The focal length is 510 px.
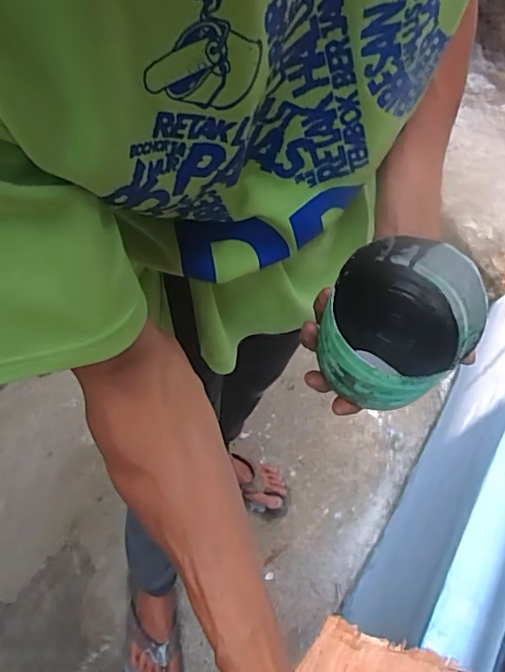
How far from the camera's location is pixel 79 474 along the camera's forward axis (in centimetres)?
123.2

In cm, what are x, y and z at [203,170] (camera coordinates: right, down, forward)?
(-2.8, -9.4, 28.9)

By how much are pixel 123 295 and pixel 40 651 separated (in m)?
1.071

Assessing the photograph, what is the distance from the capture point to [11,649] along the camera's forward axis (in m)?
1.037

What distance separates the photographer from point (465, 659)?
53.7 cm

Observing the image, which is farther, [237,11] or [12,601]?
[12,601]

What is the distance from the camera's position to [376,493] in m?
1.258

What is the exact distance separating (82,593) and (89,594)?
0.015 metres

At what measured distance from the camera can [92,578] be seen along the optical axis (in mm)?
1115

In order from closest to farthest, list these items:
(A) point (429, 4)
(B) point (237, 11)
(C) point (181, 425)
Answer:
1. (B) point (237, 11)
2. (A) point (429, 4)
3. (C) point (181, 425)

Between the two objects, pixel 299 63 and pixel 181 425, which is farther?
pixel 181 425

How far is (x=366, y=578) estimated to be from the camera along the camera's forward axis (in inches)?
40.89

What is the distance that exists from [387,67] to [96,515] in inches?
44.96

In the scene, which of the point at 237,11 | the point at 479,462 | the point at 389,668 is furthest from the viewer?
the point at 479,462

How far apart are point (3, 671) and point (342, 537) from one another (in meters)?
0.749

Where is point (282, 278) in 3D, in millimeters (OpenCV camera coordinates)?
(29, -57, 502)

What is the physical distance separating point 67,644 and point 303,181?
108.0 cm

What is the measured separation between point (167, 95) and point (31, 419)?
3.981 ft

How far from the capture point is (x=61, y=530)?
45.59 inches

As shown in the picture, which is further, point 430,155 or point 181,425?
point 430,155

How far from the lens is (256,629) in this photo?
1.143 ft

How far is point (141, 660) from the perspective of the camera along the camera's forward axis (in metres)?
1.013

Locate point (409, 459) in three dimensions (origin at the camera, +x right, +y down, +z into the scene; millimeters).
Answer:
(397, 314, 1290)
